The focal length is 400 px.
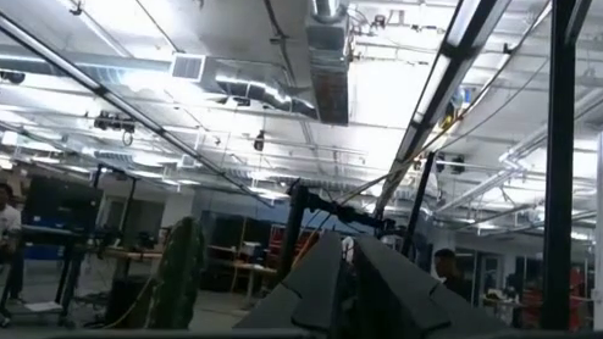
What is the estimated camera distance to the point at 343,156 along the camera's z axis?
16.958 feet

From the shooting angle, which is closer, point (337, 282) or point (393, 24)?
point (337, 282)

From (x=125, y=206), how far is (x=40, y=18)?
7.115 ft

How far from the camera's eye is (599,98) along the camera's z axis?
113.17 inches

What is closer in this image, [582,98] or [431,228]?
[582,98]

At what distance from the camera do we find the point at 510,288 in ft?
14.031

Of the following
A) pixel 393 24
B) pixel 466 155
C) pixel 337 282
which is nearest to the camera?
pixel 337 282

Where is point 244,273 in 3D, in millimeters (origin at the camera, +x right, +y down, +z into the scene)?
(-660, 1221, 4605)

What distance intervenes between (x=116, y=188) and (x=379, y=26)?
11.975 ft

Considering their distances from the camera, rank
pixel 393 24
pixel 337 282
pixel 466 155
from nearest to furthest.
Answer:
1. pixel 337 282
2. pixel 393 24
3. pixel 466 155

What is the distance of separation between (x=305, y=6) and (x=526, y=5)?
1424mm

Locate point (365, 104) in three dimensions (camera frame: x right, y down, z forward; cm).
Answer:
(62.9, -63.6, 387.0)

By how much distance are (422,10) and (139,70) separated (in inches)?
95.55

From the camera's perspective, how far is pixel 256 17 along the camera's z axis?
9.785 feet

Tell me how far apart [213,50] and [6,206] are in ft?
8.769

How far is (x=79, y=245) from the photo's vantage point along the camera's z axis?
165.59 inches

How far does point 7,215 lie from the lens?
13.194ft

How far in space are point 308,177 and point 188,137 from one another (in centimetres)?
159.8

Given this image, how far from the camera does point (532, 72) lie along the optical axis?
297.3 cm

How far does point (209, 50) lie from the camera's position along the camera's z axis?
3.472 meters

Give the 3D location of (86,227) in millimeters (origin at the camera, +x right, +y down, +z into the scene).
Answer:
(-2264, 612, 4188)

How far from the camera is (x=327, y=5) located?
2.355 metres

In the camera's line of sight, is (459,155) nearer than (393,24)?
No
